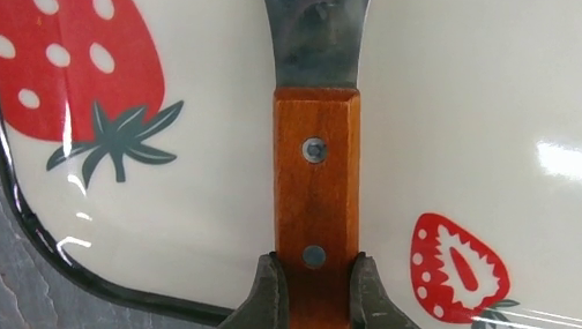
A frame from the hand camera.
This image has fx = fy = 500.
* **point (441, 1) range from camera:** 131 mm.
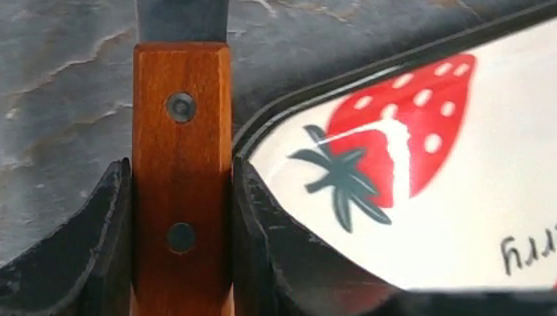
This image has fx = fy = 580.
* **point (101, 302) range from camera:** 74 mm.
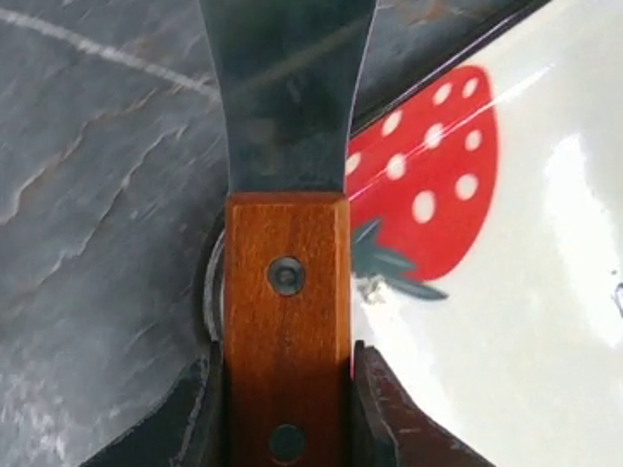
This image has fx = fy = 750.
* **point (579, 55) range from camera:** 261 mm.
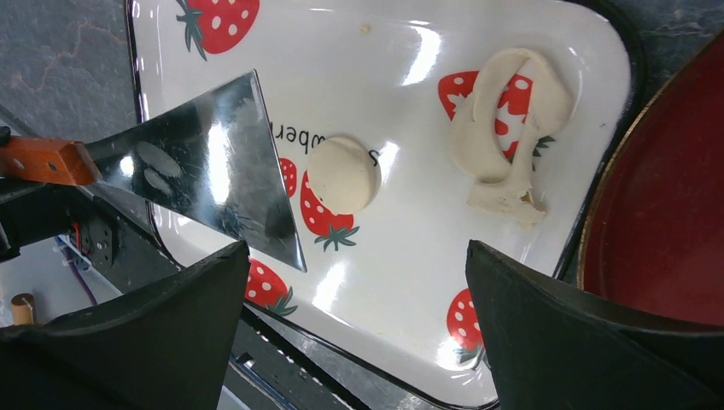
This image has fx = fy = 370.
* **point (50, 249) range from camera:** 544 mm.
